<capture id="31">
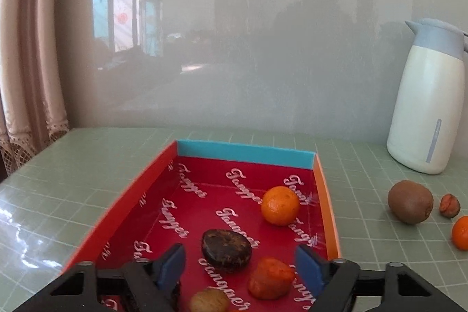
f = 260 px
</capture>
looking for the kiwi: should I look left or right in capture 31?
Right.
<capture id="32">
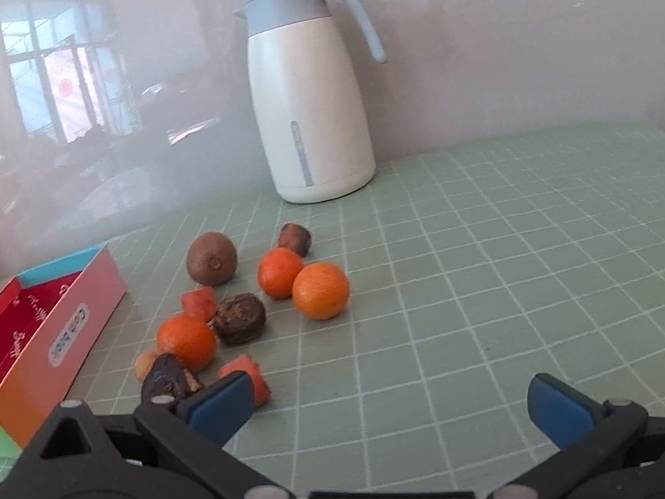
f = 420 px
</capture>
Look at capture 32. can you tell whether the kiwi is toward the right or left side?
Left.
